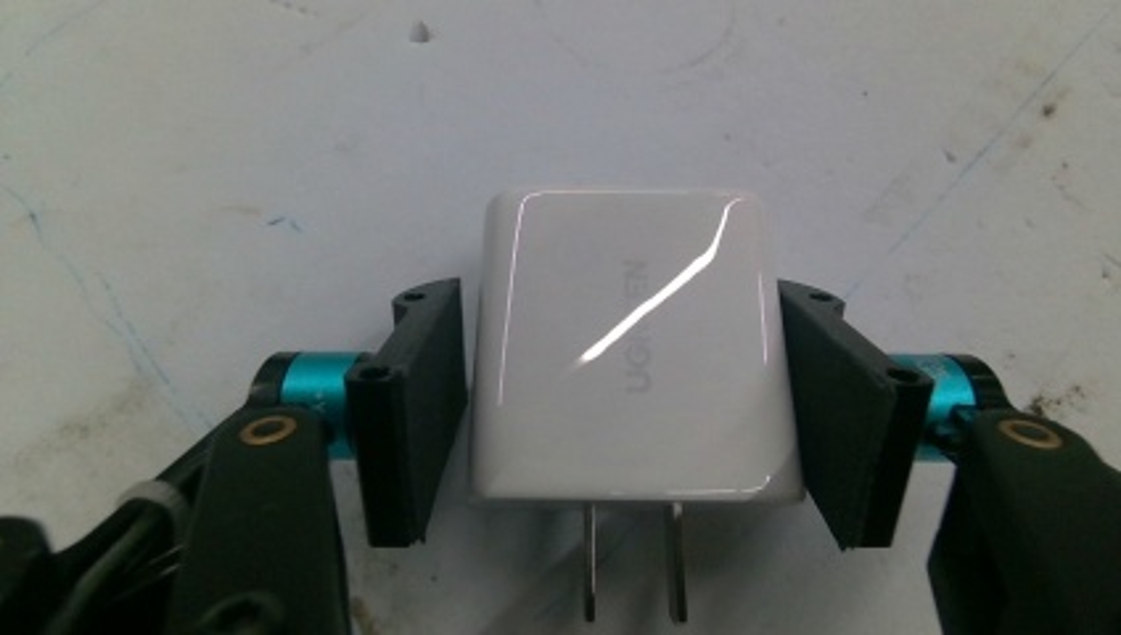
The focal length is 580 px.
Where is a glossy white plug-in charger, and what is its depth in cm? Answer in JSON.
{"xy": [635, 358], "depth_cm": 7.7}
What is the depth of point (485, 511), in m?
0.097
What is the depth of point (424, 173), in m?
0.123
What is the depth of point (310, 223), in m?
0.118
